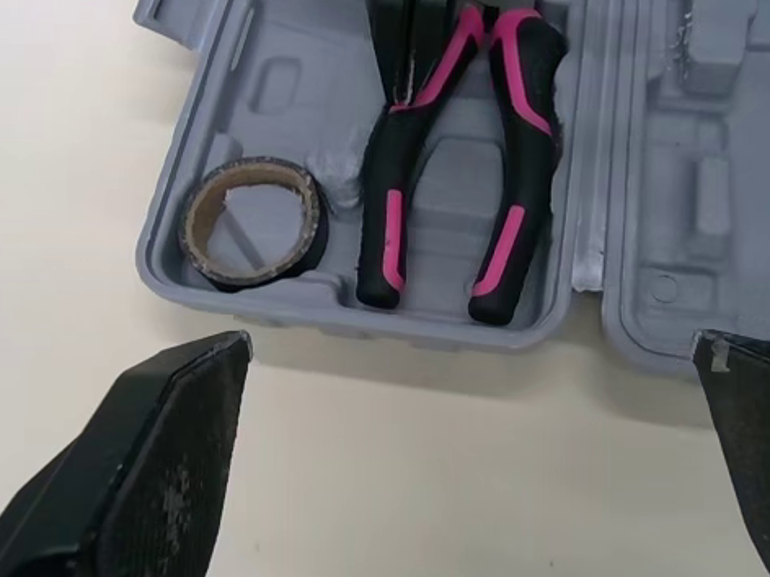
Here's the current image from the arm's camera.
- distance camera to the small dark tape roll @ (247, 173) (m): 0.193
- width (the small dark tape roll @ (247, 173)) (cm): 4.4
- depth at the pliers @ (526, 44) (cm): 18.9
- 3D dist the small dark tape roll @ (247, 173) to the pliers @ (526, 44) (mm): 92
